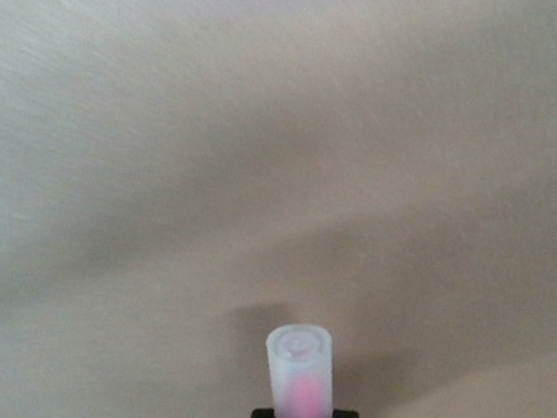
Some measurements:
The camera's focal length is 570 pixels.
pixel (78, 62) distance to camera: 5.4in
depth to pixel (301, 377): 5.1in
pixel (241, 242) depth (from camera): 6.0in
nearer the camera, pixel (493, 211) or pixel (249, 360): pixel (493, 211)
pixel (408, 305) depth value: 6.2in
